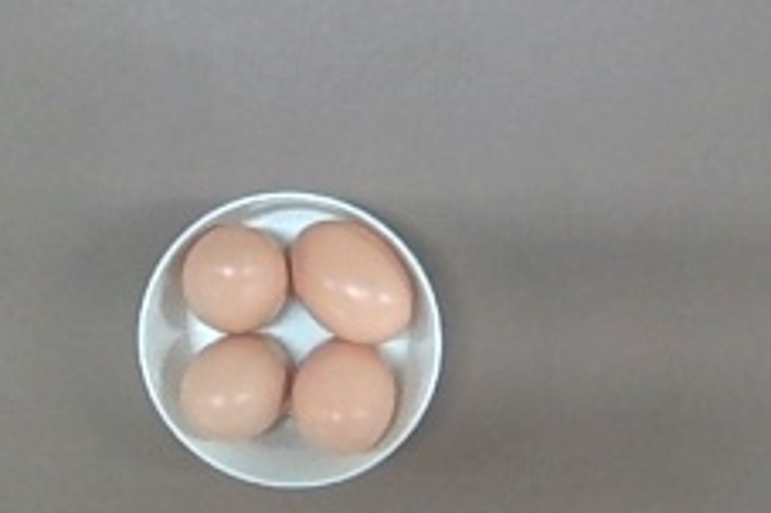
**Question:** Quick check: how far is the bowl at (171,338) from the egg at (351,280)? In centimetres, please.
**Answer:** 8.1 cm

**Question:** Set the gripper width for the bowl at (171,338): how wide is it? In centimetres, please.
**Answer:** 12.1 cm

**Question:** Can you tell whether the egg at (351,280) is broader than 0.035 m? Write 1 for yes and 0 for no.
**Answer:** 1

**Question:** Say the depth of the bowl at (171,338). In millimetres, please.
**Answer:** 538 mm

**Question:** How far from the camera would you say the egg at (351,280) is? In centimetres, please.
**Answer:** 51.7 cm

